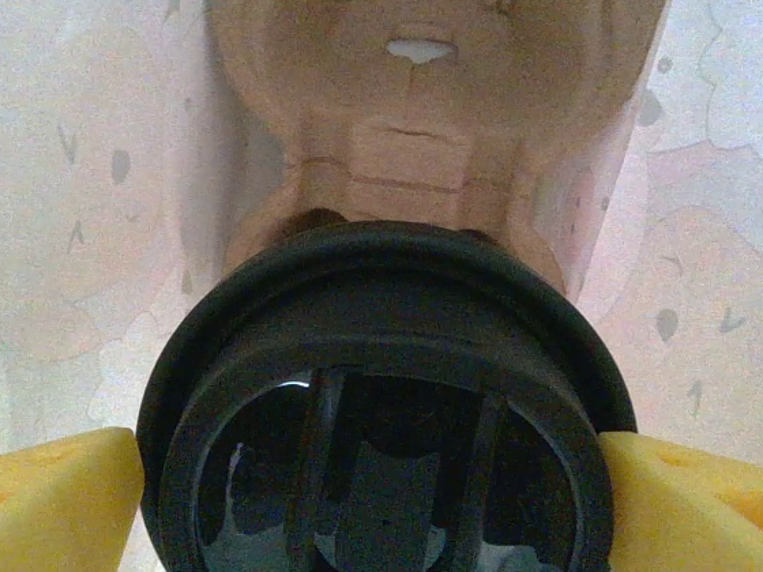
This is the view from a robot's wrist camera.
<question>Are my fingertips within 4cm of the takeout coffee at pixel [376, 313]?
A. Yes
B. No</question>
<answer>A. Yes</answer>
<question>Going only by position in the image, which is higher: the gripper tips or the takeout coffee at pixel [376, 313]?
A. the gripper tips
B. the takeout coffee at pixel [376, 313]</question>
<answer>B. the takeout coffee at pixel [376, 313]</answer>
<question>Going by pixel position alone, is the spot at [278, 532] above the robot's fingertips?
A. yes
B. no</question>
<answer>B. no</answer>
